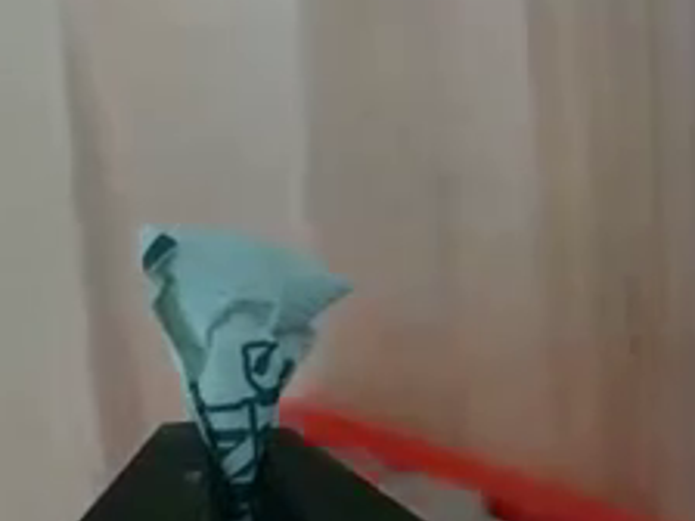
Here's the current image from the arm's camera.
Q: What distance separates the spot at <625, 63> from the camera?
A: approx. 21.4 cm
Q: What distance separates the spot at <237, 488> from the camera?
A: approx. 9.6 cm
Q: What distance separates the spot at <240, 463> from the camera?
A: approx. 9.6 cm
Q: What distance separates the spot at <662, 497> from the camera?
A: approx. 23.0 cm
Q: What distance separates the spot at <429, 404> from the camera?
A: approx. 21.9 cm
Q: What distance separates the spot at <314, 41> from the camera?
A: approx. 20.4 cm
